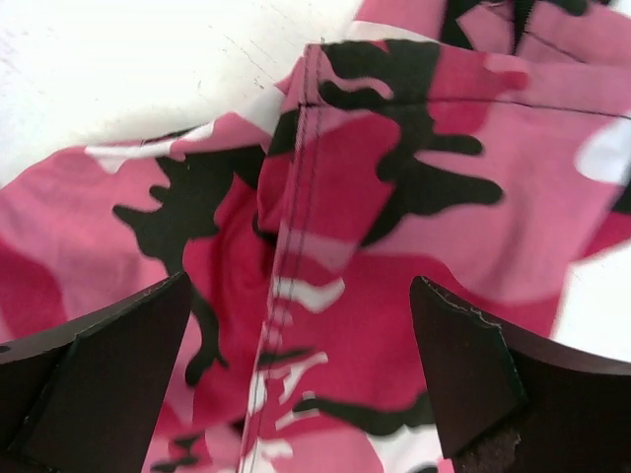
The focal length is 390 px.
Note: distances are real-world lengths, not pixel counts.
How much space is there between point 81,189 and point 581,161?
290mm

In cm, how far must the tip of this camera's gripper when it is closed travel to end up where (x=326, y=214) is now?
7.1

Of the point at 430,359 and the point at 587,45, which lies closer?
the point at 430,359

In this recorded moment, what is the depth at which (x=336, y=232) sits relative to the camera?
8.50 inches

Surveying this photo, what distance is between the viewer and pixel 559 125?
209 millimetres

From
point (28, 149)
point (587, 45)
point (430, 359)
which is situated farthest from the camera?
point (28, 149)

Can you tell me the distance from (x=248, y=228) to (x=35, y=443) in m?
0.17

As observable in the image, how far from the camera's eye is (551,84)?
20.5cm

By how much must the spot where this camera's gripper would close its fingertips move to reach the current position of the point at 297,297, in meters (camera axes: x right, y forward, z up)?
(-0.004, 0.075, -0.015)

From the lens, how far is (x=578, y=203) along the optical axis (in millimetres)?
213

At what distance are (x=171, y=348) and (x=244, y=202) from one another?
11.8 cm

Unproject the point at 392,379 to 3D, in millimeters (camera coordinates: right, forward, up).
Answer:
(48, 240, -86)

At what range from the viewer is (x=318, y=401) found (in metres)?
0.25

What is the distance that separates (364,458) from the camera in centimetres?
26.1

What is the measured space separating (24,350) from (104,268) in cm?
17.9

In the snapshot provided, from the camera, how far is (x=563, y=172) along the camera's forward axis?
212 mm

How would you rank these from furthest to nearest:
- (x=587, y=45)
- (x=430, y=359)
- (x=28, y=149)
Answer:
1. (x=28, y=149)
2. (x=587, y=45)
3. (x=430, y=359)

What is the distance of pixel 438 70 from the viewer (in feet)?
0.67

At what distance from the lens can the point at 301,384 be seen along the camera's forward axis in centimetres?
24.5

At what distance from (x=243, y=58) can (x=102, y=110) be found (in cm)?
9.6

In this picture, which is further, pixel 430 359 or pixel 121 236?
pixel 121 236

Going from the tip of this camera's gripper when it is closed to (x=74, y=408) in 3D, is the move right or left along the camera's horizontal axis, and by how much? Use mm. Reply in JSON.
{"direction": "left", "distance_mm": 43}

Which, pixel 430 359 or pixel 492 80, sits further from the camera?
pixel 492 80

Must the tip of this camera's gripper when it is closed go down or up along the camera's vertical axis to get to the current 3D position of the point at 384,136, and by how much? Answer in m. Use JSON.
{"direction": "up", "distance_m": 0.073}

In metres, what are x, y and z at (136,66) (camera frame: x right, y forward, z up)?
(-0.108, 0.231, 0.106)

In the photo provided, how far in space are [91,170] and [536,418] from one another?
0.25m

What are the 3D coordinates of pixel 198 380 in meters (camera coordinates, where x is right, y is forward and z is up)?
(-0.075, 0.246, -0.089)
